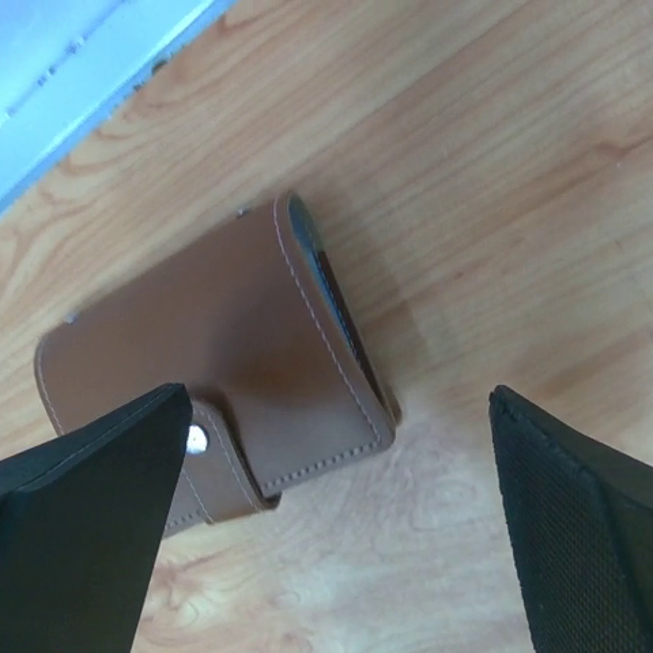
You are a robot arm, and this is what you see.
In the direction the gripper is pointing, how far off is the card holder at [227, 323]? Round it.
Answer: About 2 centimetres.
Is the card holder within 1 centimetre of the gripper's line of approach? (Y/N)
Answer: N.
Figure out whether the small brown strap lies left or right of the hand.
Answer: Left.
